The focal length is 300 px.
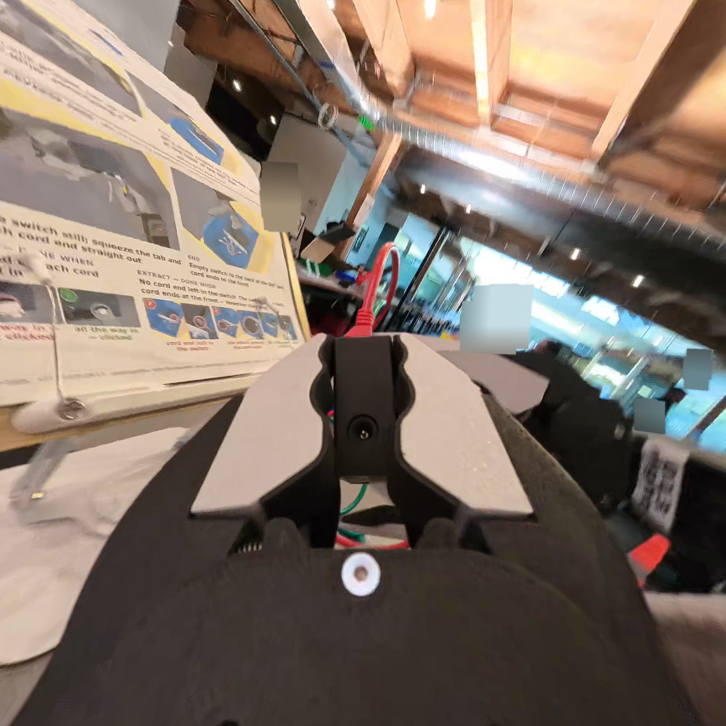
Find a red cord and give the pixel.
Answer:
[367,310]

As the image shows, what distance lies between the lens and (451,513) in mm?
63

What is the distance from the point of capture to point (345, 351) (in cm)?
12.3

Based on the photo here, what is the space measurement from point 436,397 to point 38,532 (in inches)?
13.86

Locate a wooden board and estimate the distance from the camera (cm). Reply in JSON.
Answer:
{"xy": [118, 243], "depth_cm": 21.6}

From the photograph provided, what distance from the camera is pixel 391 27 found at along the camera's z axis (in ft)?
10.695

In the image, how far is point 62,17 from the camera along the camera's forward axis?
0.836 feet

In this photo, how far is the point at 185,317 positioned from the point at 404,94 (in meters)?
5.137

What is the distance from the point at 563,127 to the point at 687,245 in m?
1.683

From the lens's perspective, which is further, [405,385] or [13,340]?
[13,340]

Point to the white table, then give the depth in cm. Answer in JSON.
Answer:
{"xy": [78, 550], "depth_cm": 25.2}

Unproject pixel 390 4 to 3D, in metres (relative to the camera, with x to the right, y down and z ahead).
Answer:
(0.273, -3.620, 3.077)

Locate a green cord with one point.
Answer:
(359, 499)

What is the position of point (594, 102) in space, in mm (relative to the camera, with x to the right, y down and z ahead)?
(2341, -2631, 3079)

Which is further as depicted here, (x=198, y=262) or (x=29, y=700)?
(x=198, y=262)

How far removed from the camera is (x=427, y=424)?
8.2 cm

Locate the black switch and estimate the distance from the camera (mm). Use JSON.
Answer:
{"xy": [363, 396], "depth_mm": 118}

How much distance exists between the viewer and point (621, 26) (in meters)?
2.329

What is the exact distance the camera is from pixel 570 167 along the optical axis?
11.456ft

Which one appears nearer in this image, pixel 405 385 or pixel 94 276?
pixel 405 385

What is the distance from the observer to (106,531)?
0.882 ft

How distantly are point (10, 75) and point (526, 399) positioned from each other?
0.358m
